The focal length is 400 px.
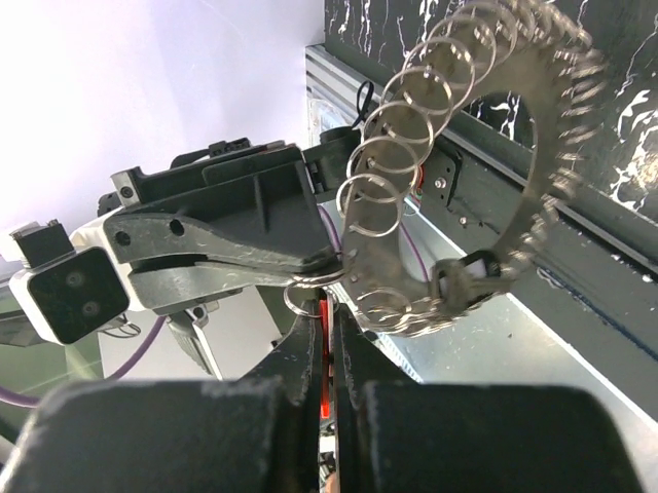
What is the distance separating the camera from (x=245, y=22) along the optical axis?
2.078ft

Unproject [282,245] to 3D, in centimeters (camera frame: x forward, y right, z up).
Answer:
(15.4, -1.9, 0.2)

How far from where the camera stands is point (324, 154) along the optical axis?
46.7 cm

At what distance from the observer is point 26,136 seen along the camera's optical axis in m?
0.588

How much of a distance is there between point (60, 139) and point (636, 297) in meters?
0.762

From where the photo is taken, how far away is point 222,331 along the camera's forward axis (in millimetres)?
2653

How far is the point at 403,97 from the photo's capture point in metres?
0.144

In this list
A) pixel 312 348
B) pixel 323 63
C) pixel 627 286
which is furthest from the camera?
pixel 323 63

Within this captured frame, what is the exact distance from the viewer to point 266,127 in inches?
30.63

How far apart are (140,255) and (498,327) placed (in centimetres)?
45.3

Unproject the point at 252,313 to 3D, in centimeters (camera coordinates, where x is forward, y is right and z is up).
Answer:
(275.6, -55.1, -43.1)

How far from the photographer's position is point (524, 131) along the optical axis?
38.4cm

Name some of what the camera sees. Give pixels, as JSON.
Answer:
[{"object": "keys", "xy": [550, 154]}, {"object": "keyring", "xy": [292, 300]}]

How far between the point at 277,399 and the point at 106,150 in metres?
0.738

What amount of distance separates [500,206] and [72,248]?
39.7 cm

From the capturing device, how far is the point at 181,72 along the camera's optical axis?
2.084ft

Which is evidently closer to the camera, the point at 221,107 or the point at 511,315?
the point at 511,315

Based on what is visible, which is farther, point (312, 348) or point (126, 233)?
point (126, 233)
